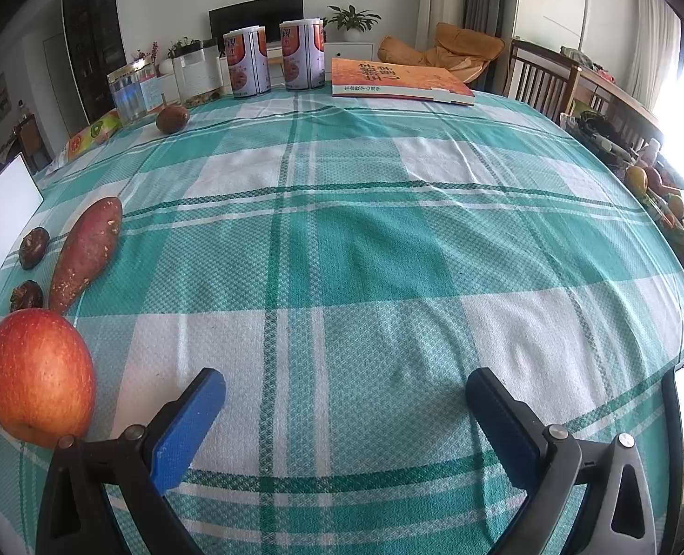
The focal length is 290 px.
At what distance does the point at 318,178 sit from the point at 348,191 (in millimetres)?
27

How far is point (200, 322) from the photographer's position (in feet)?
0.410

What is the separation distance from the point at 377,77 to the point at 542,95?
1811 millimetres

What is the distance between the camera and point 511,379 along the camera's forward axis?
4.12 inches

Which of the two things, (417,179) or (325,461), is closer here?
(325,461)

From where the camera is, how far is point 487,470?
0.081 metres

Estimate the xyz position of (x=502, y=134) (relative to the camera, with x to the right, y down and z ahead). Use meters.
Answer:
(0.187, -0.170, 0.268)

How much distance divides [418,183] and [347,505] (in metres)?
0.194

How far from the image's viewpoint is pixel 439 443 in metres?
0.091

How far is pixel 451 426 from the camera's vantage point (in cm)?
9.5

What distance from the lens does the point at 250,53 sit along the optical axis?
30.8 centimetres

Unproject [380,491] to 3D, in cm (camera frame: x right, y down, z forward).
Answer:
(1.4, 7.6, 8.1)

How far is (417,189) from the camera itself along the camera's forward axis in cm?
18.7

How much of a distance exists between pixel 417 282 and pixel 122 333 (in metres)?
0.159

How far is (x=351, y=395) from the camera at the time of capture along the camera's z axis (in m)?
0.105

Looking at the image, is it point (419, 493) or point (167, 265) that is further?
point (167, 265)

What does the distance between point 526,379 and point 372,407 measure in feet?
0.235

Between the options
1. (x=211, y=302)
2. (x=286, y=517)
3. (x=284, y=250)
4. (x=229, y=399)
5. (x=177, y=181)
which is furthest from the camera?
(x=177, y=181)

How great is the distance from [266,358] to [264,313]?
2.2 centimetres

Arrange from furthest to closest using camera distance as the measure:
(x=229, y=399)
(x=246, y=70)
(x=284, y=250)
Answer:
(x=246, y=70) → (x=284, y=250) → (x=229, y=399)

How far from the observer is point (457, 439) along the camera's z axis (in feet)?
0.299

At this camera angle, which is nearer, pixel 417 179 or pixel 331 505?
pixel 331 505

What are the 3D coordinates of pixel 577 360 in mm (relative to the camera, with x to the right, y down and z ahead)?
(122, 42, 106)
